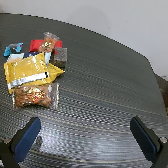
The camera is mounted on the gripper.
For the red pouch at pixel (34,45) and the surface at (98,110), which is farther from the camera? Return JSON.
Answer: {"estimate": "red pouch at pixel (34,45)"}
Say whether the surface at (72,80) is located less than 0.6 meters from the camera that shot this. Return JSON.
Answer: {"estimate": true}
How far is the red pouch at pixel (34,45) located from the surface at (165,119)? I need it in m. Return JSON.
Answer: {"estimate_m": 0.535}
